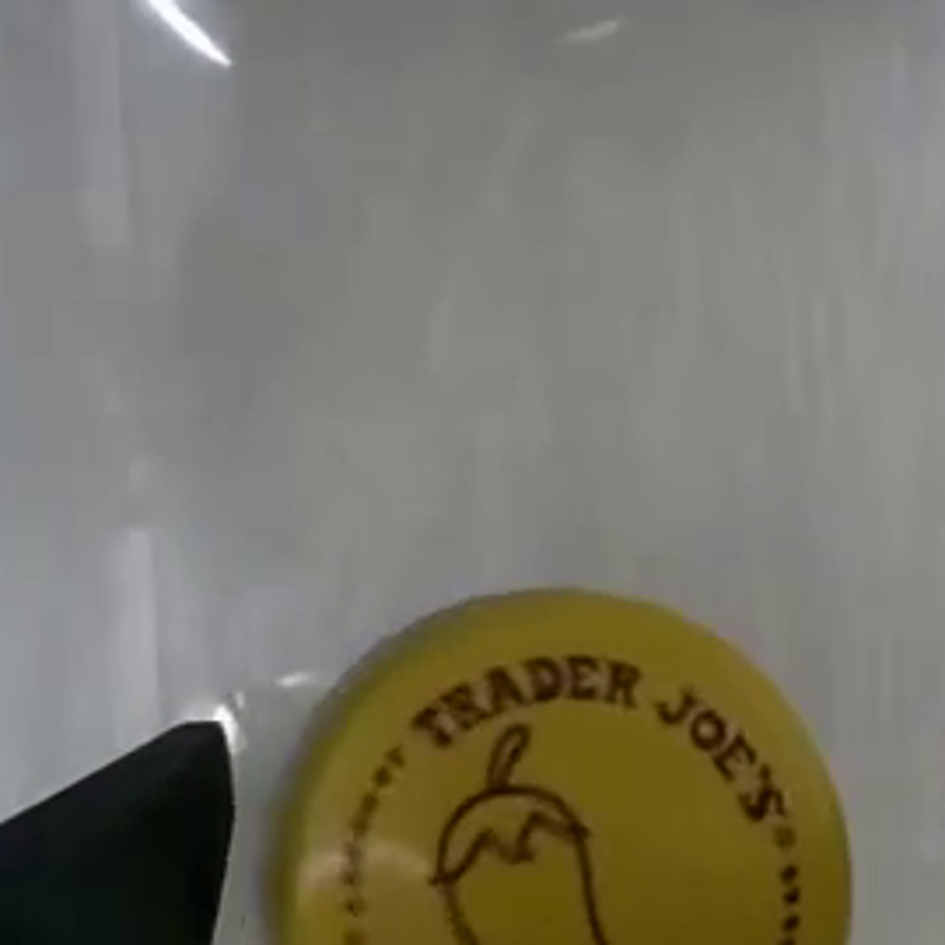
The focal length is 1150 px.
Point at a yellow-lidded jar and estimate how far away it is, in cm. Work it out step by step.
Position in the image: (565, 883)
Opposite edges: (267, 890), (852, 890)
Size in the image = 852 - 267 = 585 px
Actual size ≈ 4.6 cm
Depth = focal length · actual size / size in the image = 1150 · 4.6 / 585 = 9.0 cm
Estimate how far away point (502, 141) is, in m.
0.211
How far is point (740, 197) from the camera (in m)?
0.212
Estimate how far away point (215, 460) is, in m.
0.200
